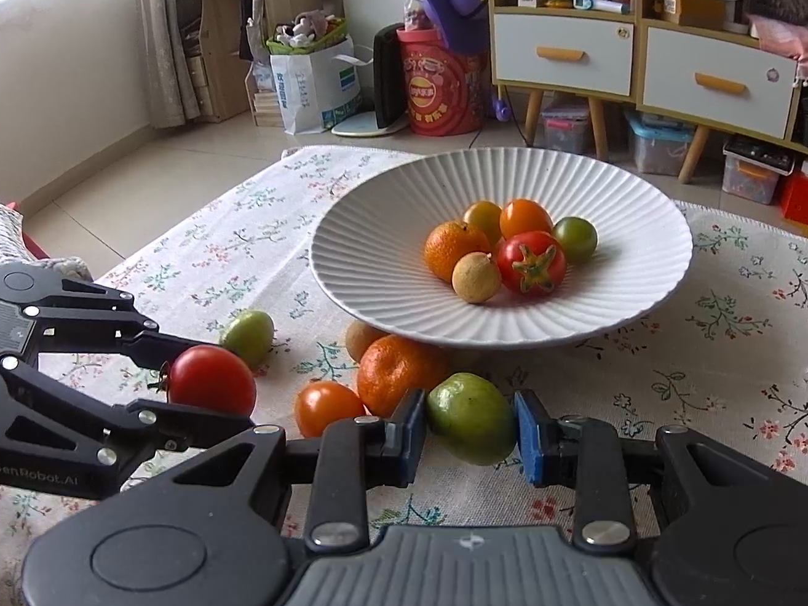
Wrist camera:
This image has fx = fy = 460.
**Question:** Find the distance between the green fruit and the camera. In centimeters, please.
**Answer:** Approx. 12.8cm.

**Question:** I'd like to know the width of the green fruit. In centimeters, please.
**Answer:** Approx. 3.0cm.

